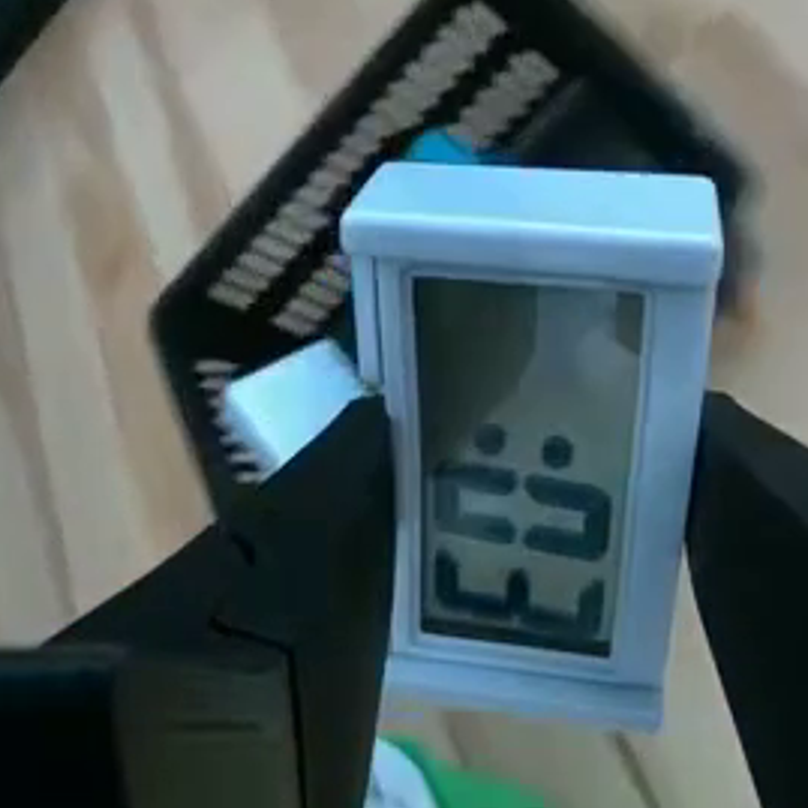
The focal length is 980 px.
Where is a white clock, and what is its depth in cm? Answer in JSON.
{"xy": [536, 274], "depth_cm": 9.1}
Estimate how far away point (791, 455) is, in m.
0.087
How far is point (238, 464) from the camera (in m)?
0.267
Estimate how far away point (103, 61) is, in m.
0.468
